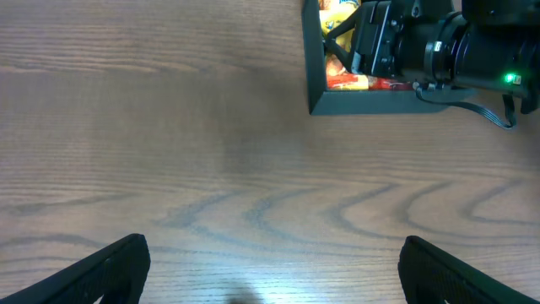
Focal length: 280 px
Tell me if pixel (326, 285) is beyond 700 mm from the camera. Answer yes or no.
no
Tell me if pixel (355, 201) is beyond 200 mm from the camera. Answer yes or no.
yes
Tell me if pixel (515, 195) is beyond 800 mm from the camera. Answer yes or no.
no
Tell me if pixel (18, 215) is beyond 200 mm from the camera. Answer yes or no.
yes
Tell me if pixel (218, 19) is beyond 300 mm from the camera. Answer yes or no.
yes
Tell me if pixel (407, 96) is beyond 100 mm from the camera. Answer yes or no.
yes
